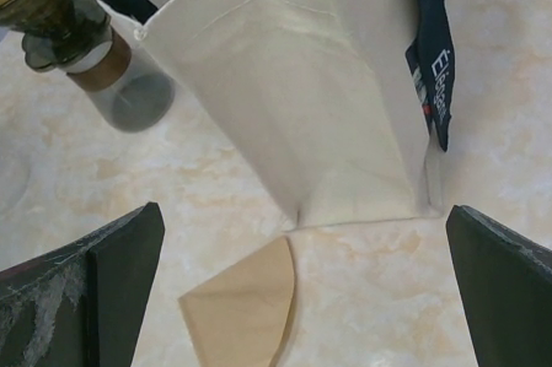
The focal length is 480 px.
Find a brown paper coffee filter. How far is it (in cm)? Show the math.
Location: (236, 313)
Opposite edges: (221, 272), (275, 361)
Span in pixels = sqrt((275 - 221)**2 + (361 - 272)**2) = 104 px
True span ~ 9.5 cm
Depth = focal length * true span / span in pixels = 480 * 9.5 / 104 = 43.8 cm
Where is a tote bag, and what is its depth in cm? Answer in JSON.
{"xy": [288, 54], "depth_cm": 30.5}
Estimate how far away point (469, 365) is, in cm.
36.0
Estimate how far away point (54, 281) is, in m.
0.088
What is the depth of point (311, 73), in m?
0.315
